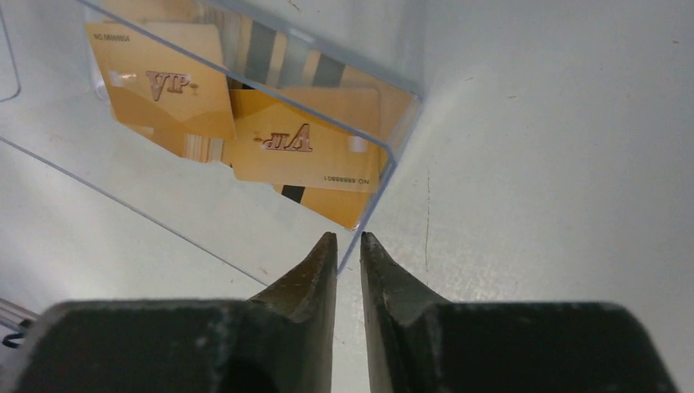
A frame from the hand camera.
- I'd like the distance from the camera to the surface at (x=642, y=212). I need it in centimetres.
- 15.3 centimeters.
- I'd like the distance from the camera to the surface at (x=56, y=74). I need it in centimetres.
- 22.9 centimeters.
- I'd like the distance from the camera to the surface at (x=24, y=124). I need it in centimetres.
- 26.8 centimeters.
- I'd like the distance from the camera to the surface at (x=351, y=290). I need it in centimetres.
- 23.9 centimeters.
- I'd like the distance from the camera to the surface at (x=609, y=187). I need it in centimetres.
- 15.2 centimeters.
- I'd like the distance from the camera to the surface at (x=86, y=158). I need it in centimetres.
- 26.4 centimeters.
- How far is the surface at (x=86, y=158) from the surface at (x=677, y=65) in centimetres?
- 34.7 centimeters.
- How far is the surface at (x=677, y=65) from me, looking through this camera in centimetres?
- 12.5 centimeters.
